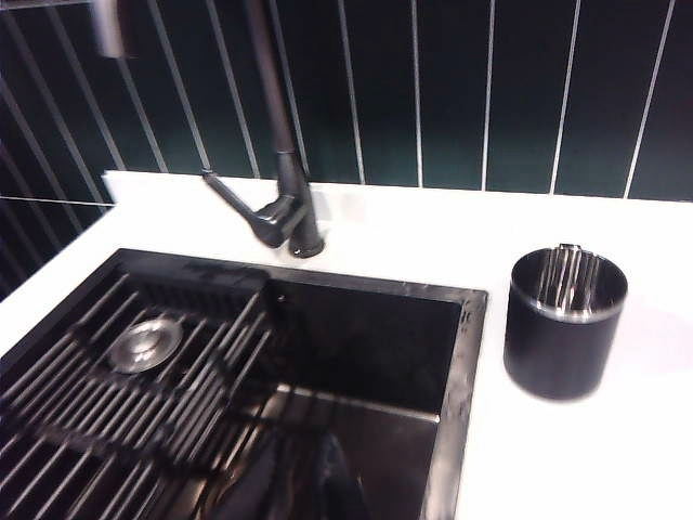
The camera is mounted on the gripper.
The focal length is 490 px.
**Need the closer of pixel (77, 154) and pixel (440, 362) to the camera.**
pixel (440, 362)

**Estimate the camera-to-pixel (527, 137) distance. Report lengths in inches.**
21

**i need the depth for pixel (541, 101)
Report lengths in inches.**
20

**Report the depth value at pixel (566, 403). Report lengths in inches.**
17

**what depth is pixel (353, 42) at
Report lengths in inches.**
21

